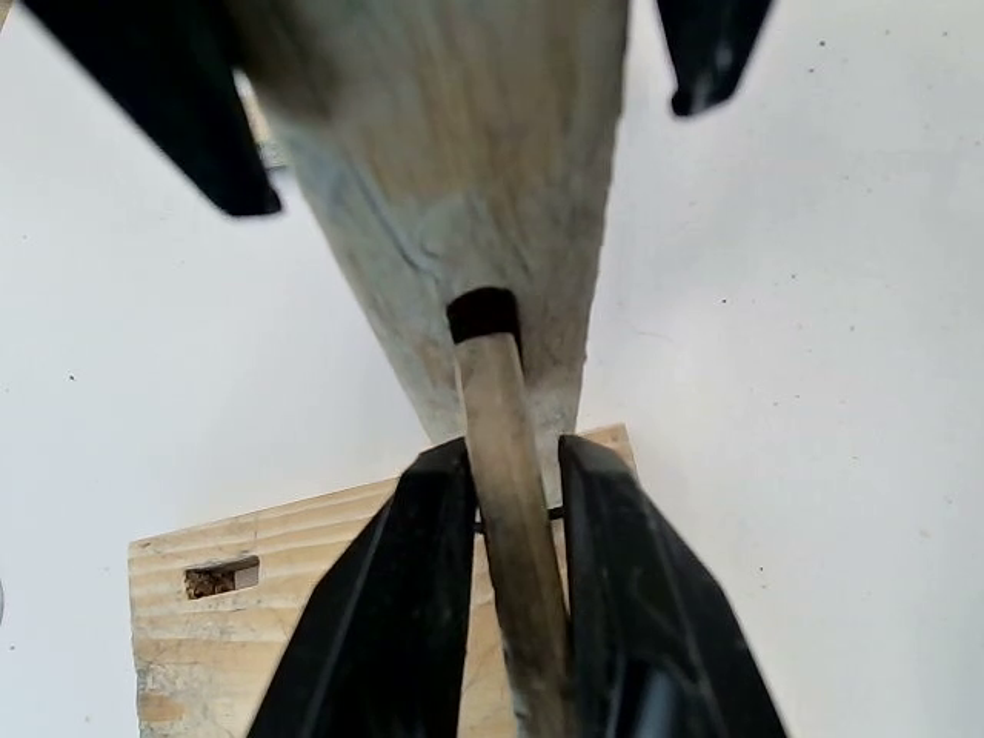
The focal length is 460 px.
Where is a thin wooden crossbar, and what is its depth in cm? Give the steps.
Location: (511, 523)
Edge pixels: (487, 543), (550, 532)
Size in pixels = sqrt((550 - 487)^2 + (543 - 532)^2) = 64 px
Physical size: about 1.1 cm
Depth = focal length * physical size / size in pixels = 460 * 1.1 / 64 = 7.9 cm
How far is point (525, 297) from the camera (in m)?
0.088
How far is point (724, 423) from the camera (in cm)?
19.8
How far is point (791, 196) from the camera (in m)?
0.212
